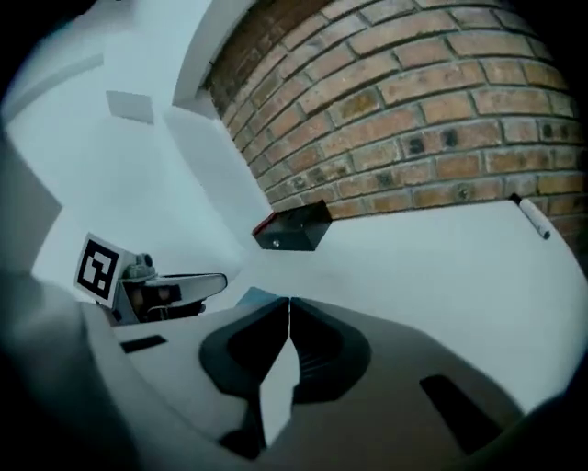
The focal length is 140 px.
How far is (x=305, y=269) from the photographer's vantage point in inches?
12.30

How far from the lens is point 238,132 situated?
0.429 m

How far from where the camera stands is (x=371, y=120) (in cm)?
22.4

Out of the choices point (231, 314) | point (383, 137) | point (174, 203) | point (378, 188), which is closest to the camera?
point (231, 314)

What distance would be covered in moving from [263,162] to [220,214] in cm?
23.8

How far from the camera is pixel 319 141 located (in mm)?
315

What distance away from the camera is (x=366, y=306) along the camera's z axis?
176mm

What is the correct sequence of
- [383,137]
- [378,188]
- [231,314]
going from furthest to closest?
[378,188] > [383,137] > [231,314]

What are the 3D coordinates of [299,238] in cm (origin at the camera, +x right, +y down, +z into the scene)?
(1.8, 2.0, 35.3)

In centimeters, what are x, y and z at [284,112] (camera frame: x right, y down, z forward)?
(-2.3, -32.2, 31.0)

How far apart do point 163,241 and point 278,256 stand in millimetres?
391

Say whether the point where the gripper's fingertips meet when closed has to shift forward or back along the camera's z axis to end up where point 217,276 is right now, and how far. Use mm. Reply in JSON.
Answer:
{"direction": "forward", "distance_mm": 60}

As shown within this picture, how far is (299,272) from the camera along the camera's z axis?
31.3cm

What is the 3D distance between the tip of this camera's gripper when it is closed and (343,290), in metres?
0.155

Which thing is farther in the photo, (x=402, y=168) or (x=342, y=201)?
(x=342, y=201)

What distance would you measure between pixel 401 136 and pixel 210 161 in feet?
1.831

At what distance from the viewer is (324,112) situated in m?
0.264

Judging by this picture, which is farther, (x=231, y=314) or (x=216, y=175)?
(x=216, y=175)

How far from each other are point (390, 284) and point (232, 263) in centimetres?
46.9

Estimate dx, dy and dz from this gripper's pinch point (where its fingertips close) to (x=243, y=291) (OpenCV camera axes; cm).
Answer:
(-12.7, 11.1, 24.4)

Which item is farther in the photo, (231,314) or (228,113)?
(228,113)

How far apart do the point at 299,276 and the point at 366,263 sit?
0.477ft

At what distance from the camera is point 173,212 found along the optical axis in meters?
0.376

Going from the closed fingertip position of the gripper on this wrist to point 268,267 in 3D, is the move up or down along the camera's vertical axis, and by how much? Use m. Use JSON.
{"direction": "down", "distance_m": 0.053}

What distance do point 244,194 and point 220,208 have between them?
0.106 m

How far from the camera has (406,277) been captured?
6.88 inches

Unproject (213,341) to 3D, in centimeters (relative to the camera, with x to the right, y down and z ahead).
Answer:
(-3.2, 4.5, 4.3)
